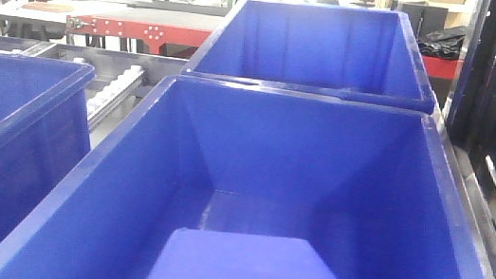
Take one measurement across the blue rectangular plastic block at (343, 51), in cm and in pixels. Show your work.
Actual span ≈ 35.6 cm
Opposite edges: (215, 30), (422, 64)
Span in pixels = √((422 − 215)² + (64 − 30)²) = 210 px
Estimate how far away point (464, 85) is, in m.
0.914
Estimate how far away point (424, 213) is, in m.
0.483
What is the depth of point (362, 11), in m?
1.012
